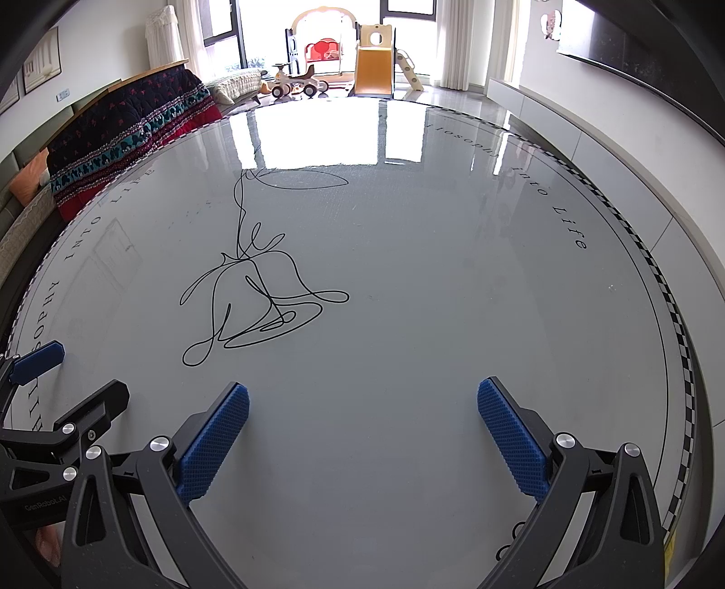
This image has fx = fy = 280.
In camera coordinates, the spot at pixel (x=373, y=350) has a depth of 4 inches.
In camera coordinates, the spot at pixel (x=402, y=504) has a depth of 3 inches.
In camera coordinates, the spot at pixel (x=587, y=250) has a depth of 6 inches.
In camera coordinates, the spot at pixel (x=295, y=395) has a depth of 4 inches.
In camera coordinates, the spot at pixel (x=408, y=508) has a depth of 3 inches.
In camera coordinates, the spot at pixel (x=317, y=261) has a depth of 6 inches.
